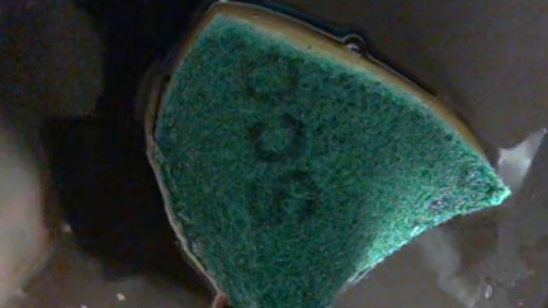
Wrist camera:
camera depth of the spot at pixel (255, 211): 7.3 centimeters
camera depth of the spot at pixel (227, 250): 7.5 centimeters
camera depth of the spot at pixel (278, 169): 7.2 centimeters
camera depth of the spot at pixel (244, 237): 7.4 centimeters
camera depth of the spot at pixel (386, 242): 7.7 centimeters
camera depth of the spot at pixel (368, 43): 7.7 centimeters
